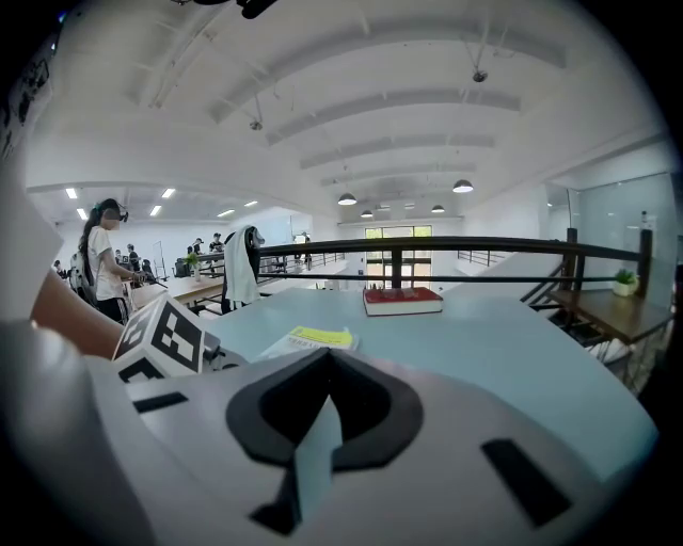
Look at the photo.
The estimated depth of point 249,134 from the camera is 254.6 centimetres.
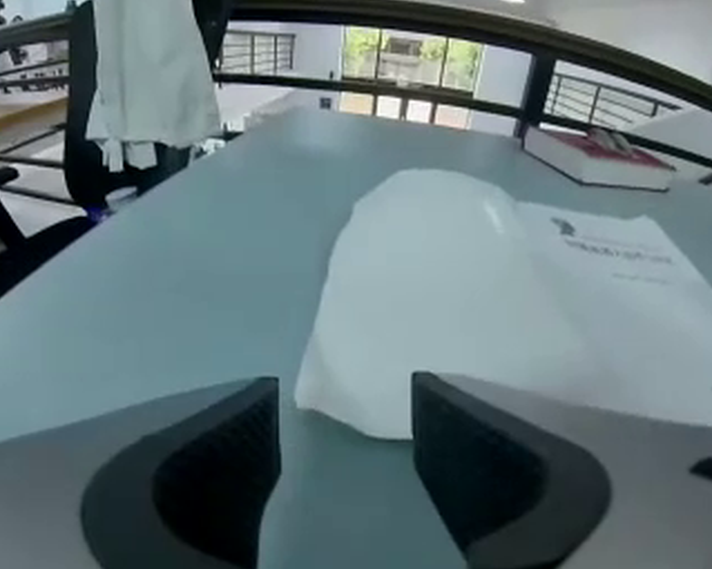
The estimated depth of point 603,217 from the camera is 32.9 centimetres.
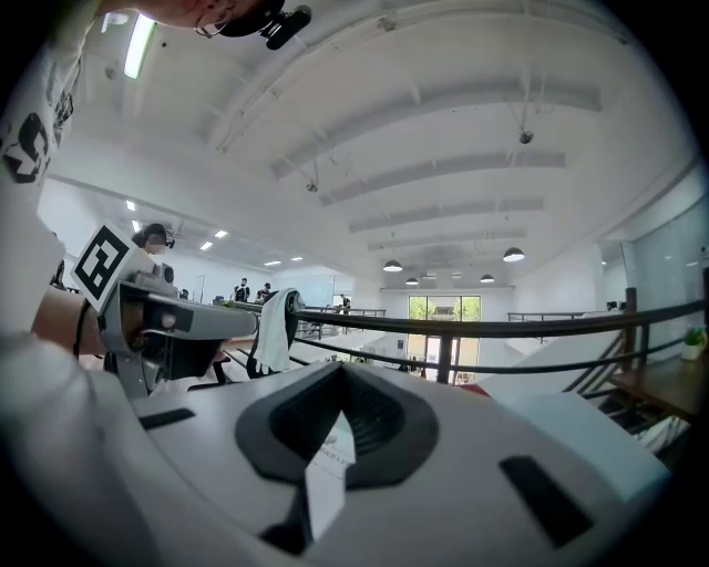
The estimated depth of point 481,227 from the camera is 403.3 centimetres.
